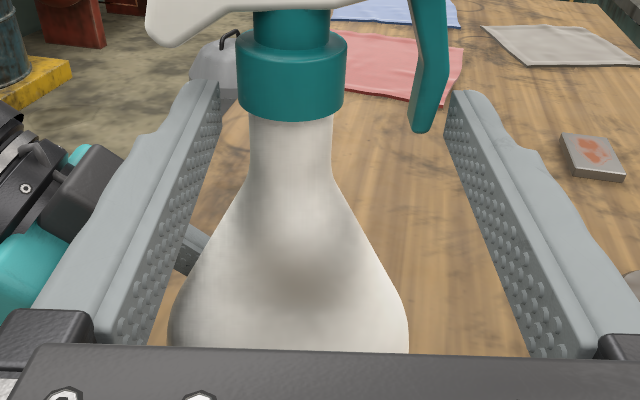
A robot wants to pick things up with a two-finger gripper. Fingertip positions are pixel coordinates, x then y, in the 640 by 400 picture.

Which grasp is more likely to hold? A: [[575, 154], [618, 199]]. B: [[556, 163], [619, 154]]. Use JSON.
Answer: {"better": "B", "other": "finger_hits_object"}

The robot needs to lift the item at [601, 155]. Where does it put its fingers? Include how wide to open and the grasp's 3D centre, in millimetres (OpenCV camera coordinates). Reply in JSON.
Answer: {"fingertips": [[554, 154], [625, 163]], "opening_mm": 73, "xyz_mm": [293, -44, 552]}

